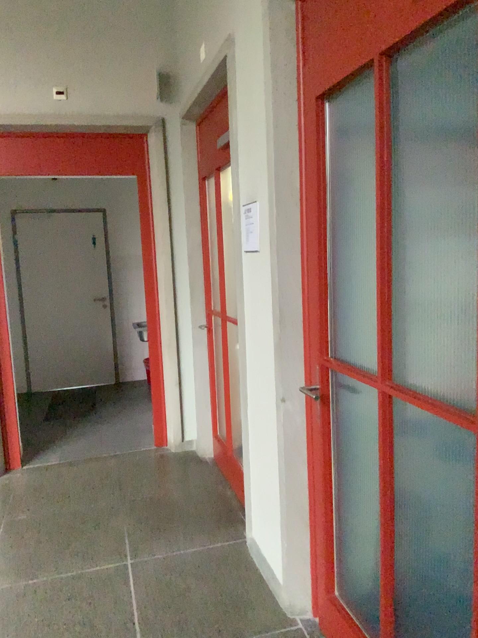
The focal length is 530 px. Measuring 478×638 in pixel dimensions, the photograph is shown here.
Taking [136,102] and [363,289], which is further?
[136,102]

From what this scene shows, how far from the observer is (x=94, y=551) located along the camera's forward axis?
8.76 ft

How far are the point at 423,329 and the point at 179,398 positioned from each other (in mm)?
2941

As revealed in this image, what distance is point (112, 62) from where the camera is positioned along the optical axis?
3658 millimetres

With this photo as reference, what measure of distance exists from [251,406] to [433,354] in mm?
1293

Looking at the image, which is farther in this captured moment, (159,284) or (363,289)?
(159,284)

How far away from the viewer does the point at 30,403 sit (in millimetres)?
4992

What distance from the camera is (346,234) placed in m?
2.04

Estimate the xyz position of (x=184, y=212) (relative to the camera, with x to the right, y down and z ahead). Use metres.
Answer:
(-0.39, -0.73, 3.84)

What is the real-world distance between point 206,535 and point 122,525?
0.49 metres

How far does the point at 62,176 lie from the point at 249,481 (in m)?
2.51

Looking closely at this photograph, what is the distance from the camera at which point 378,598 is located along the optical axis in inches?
63.9

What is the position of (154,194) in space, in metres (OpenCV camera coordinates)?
(-0.62, -0.87, 3.92)

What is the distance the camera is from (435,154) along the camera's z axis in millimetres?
1240

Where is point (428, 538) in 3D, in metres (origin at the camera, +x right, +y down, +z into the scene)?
(0.49, 0.59, 1.37)

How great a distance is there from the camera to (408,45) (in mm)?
1671

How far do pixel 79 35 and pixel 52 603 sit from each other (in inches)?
134

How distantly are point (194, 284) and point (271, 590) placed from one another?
82.7 inches

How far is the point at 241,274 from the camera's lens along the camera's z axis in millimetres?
2551

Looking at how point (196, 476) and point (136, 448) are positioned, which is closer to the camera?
point (196, 476)

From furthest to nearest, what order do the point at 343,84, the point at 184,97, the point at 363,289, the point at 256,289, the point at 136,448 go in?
the point at 136,448, the point at 184,97, the point at 256,289, the point at 363,289, the point at 343,84

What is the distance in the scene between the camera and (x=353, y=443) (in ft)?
6.91

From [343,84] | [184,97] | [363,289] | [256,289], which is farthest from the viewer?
[184,97]
